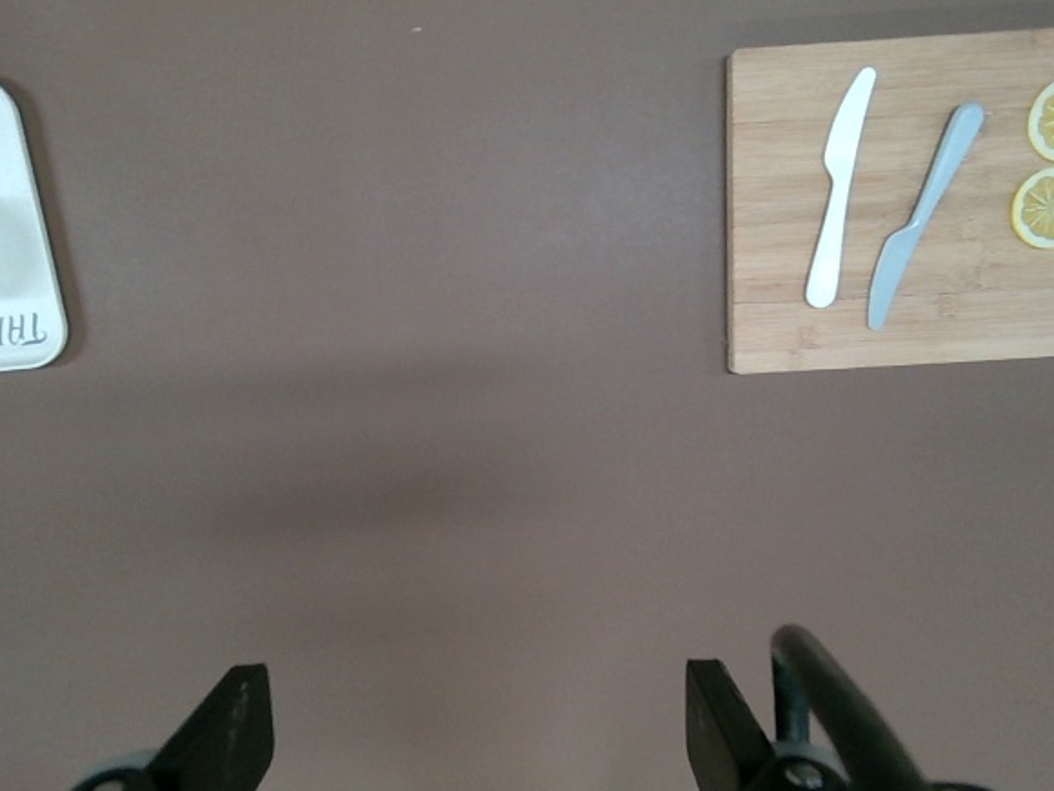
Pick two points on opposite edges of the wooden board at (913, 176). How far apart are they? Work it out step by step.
Actual size ≈ 23.7 cm
Edge pixels: (907, 38), (922, 361)
Size in pixels = √((922 - 907)² + (361 - 38)²) = 323 px
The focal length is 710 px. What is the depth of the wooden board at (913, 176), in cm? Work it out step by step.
Depth = focal length × actual size / size in pixels = 710 × 23.7 / 323 = 52.1 cm
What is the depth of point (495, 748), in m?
0.63
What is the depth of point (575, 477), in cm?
58.0
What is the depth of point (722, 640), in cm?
60.8
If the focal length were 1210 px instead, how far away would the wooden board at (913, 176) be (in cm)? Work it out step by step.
Depth = focal length × actual size / size in pixels = 1210 × 23.7 / 323 = 88.8 cm
